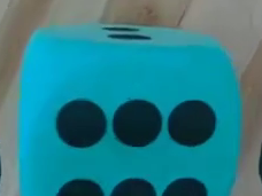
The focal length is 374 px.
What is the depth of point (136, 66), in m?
0.124
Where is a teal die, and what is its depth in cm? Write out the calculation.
Pixel: (126, 139)
Endpoints: (18, 133), (240, 143)
Span in pixels = √((240 - 18)² + (143 - 133)²) = 222 px
Actual span ≈ 7.7 cm
Depth = focal length · actual span / span in pixels = 374 · 7.7 / 222 = 13.0 cm
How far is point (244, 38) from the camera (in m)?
0.203
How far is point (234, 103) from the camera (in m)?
0.129
